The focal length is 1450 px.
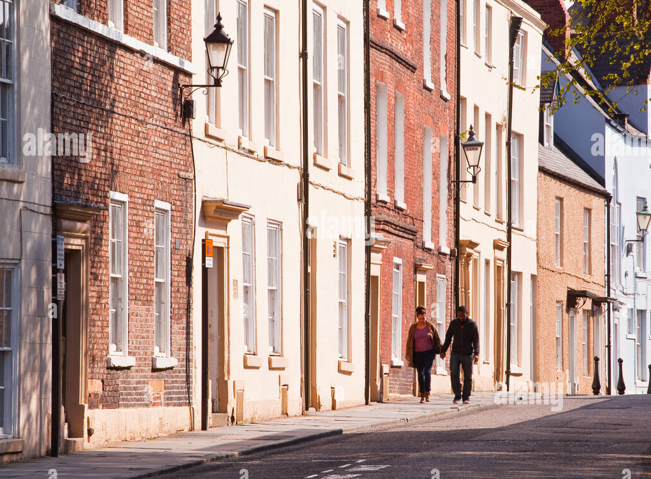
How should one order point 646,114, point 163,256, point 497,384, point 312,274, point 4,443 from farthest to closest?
1. point 646,114
2. point 497,384
3. point 312,274
4. point 163,256
5. point 4,443

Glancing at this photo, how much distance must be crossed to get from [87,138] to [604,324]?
2941 cm

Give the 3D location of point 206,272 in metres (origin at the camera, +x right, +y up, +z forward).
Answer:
(-1.81, -0.49, 22.05)

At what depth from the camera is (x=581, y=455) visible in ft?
52.8

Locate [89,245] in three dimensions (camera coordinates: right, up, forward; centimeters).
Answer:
(-303, -7, 1874)

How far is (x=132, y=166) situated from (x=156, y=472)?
226 inches

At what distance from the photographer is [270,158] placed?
24.5 meters

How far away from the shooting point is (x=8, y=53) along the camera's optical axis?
17288 millimetres

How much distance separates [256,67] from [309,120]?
2.58 m

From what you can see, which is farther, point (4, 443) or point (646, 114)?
point (646, 114)

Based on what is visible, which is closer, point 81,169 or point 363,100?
point 81,169

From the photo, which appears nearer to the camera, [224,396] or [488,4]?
[224,396]

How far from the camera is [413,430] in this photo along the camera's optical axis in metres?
21.0

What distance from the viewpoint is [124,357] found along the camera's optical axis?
19510 mm

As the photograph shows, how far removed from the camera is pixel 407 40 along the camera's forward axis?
31902 millimetres

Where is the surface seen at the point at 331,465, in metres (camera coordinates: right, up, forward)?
(0.06, -2.40, 15.42)

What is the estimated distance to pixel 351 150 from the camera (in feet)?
94.2

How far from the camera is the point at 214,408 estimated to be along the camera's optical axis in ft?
74.1

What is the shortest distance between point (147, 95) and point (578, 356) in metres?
25.8

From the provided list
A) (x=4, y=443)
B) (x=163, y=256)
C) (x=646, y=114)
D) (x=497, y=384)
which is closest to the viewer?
(x=4, y=443)

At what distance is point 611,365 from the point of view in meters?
45.8

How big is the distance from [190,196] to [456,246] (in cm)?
1437

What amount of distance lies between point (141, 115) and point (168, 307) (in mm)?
2790
